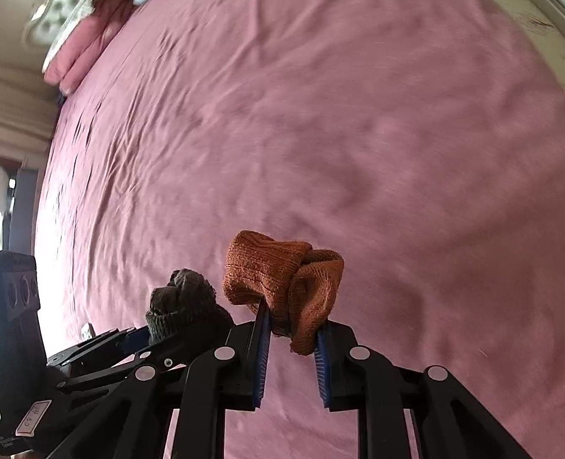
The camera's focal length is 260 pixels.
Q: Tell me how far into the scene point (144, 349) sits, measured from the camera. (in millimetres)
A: 122 mm
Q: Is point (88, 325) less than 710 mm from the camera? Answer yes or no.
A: Yes
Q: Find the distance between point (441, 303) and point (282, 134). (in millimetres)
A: 215 mm
